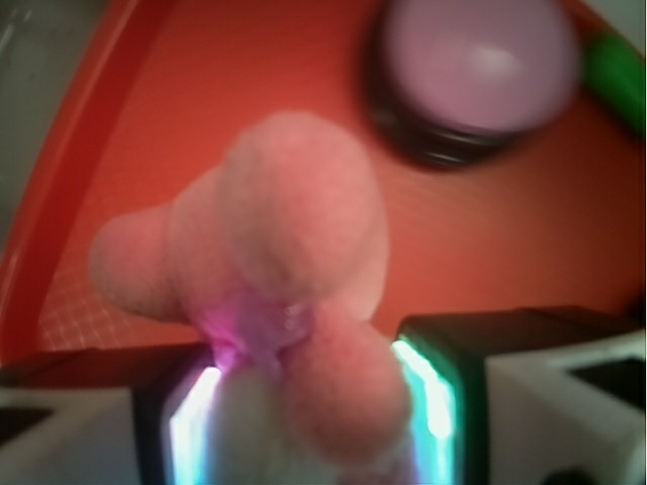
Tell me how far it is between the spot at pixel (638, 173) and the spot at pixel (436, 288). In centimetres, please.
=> 12.1
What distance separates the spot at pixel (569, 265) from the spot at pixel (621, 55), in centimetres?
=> 9.4
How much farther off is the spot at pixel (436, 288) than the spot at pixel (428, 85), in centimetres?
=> 3.4
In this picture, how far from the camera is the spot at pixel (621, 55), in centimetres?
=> 12.0
